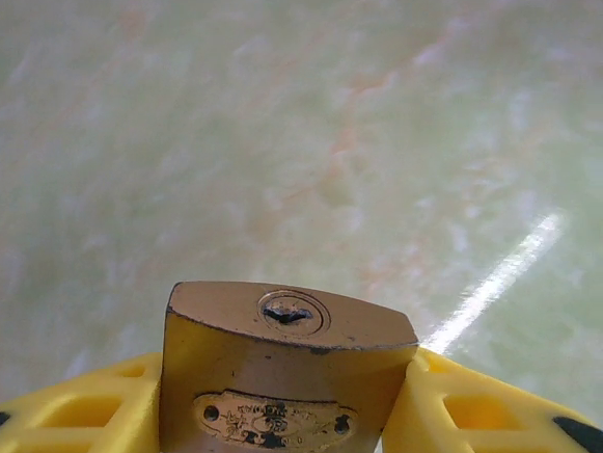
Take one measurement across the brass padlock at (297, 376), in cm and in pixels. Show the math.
True size ≈ 4.5 cm
Opposite edges: (162, 374), (403, 379)
Apparent size = sqrt((403 - 162)^2 + (379 - 374)^2) = 241 px
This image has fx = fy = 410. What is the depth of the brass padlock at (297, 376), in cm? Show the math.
Depth = focal length * true size / apparent size = 410 * 4.5 / 241 = 7.7 cm
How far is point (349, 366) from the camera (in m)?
0.072
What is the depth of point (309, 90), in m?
0.203
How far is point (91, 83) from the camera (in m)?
0.201
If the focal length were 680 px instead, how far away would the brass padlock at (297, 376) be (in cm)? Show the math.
Depth = focal length * true size / apparent size = 680 * 4.5 / 241 = 12.7 cm
